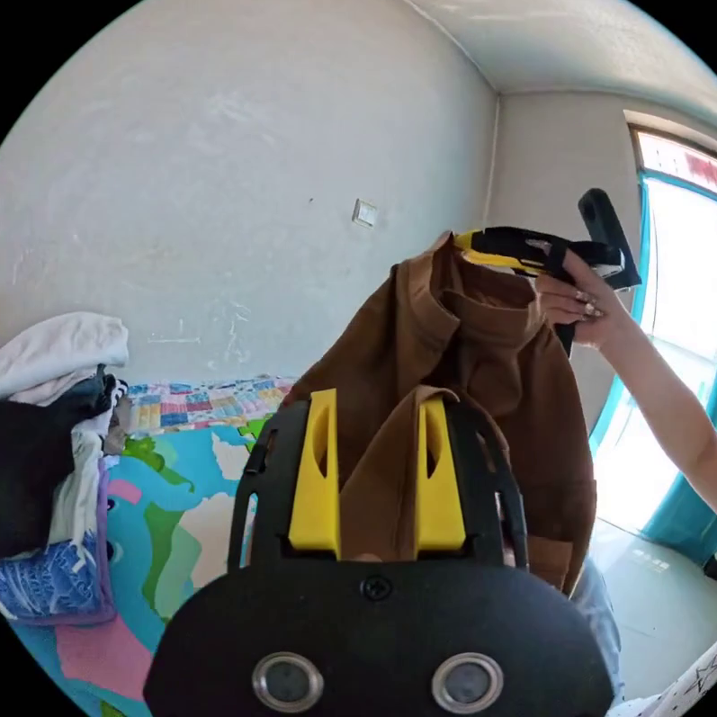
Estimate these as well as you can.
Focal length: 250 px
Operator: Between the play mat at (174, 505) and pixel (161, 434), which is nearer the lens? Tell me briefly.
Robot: The closer one is the play mat at (174, 505).
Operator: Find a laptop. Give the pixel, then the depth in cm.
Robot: This image doesn't seem to have a laptop in it.
